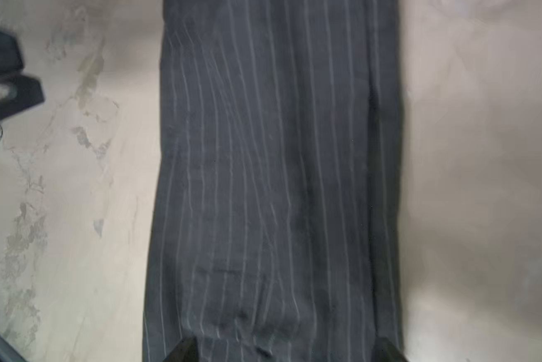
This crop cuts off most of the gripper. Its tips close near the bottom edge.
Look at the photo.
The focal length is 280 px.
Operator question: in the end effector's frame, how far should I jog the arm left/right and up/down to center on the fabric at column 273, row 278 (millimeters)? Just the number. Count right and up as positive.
[-5, -39]
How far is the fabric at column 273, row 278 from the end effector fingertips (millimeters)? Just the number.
90
